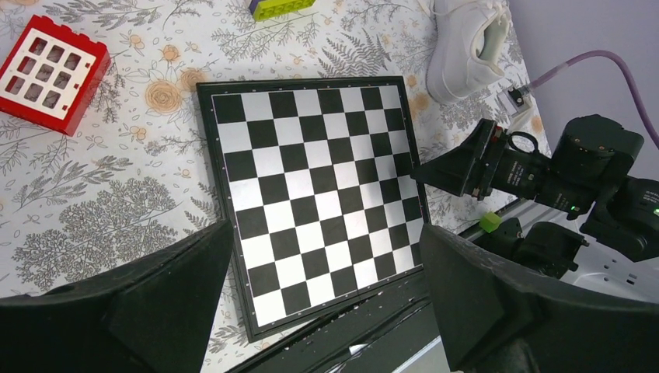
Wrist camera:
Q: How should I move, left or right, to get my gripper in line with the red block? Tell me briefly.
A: For the red block, it's left.
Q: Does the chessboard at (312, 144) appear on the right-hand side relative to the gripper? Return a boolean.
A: False
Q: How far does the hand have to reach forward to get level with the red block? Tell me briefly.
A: The red block: 8.6 inches.
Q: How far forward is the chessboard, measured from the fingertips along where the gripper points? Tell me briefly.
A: I'd say 10.2 inches.
